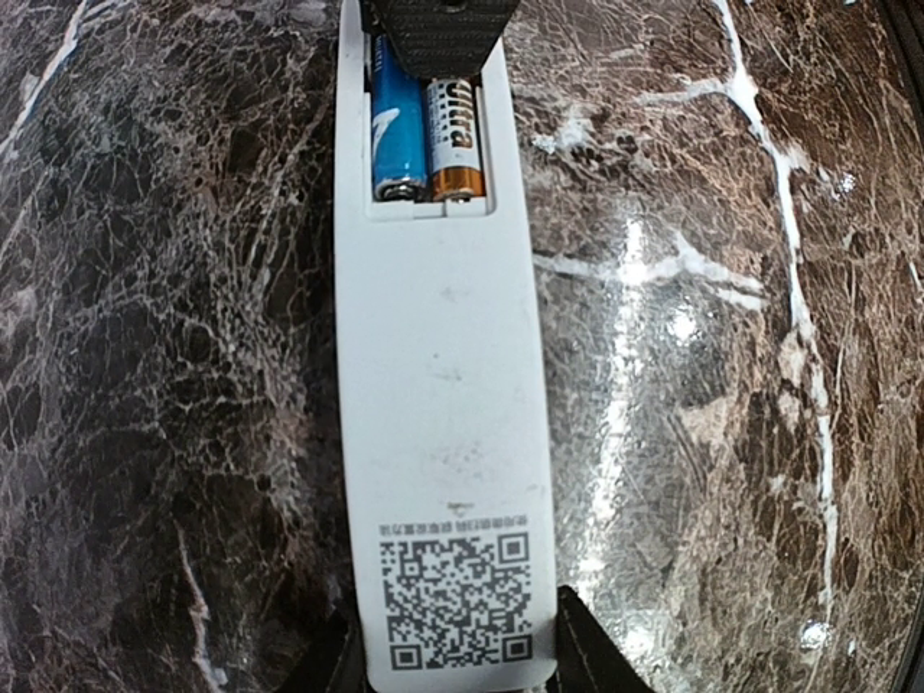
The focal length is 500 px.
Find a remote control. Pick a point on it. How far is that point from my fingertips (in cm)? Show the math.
Where the fingertips would meet: at (461, 610), depth ≈ 9.2 cm
Remote control: at (441, 404), depth ≈ 8.1 cm
Forward = object depth - fingertip depth = 8.1 - 9.2 = -1.1 cm
Right of the fingertips ≈ -0.4 cm
Down from the fingertips ≈ -4.5 cm
Distance = √(forward² + right² + down²) = √((-1.1)² + (-0.4)² + (-4.5)²) = 4.6 cm
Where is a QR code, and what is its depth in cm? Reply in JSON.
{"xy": [455, 599], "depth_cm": 7.7}
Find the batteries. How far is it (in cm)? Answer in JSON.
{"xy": [393, 130], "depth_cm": 8.8}
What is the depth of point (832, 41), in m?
0.135
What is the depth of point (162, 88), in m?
0.106
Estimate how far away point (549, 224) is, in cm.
11.0
